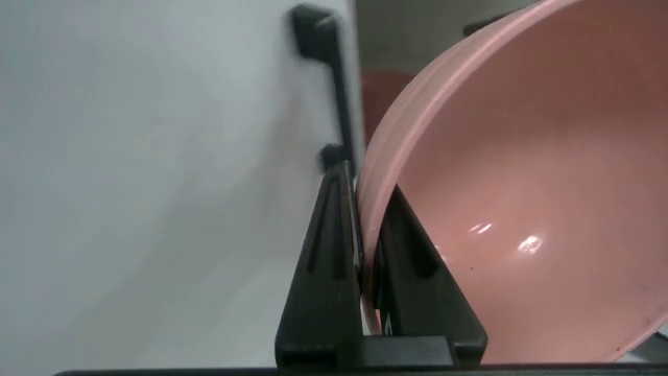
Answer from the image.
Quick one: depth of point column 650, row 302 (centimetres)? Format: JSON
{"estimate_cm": 13.7}
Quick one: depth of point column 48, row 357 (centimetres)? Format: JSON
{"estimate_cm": 12.2}
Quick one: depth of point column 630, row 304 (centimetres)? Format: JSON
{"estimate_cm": 14.0}
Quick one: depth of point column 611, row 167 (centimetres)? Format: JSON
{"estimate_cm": 14.6}
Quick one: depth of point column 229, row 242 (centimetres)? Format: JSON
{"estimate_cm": 17.4}
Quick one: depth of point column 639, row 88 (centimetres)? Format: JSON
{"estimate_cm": 12.5}
